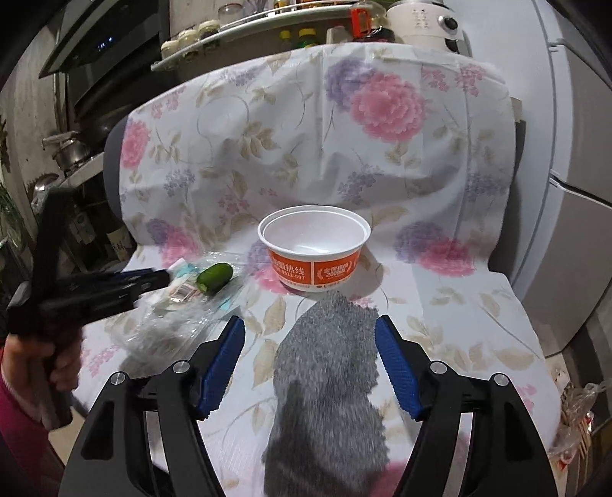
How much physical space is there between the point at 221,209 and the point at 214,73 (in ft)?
0.835

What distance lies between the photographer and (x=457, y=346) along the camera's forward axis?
20.3 cm

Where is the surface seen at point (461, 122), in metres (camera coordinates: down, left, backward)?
(-0.192, -0.214, -0.236)

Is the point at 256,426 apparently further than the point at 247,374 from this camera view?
No

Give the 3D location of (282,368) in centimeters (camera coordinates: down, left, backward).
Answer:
(9.1, 2.2, -18.3)

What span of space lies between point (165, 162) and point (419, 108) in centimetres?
42.8

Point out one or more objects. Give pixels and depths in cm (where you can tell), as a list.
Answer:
- wrapper [172, 317]: 27.6 cm
- pot [70, 152]
- grey cloth rag [328, 382]: 16.5 cm
- floral cloth [267, 133]: 30.6 cm
- plastic bag [577, 416]
- white fridge [574, 172]

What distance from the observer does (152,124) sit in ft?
1.099

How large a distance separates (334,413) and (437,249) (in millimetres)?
299

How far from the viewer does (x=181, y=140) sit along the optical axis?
325mm

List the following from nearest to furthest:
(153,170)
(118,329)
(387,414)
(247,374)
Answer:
(387,414), (247,374), (118,329), (153,170)

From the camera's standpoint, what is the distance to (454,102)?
0.229 meters

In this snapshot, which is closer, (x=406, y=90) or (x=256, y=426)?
(x=256, y=426)

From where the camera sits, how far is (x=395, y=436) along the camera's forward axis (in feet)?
0.470

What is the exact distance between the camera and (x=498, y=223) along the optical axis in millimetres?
282

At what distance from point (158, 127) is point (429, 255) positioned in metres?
0.546

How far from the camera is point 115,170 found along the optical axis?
379 millimetres

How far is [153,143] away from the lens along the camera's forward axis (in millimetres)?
342
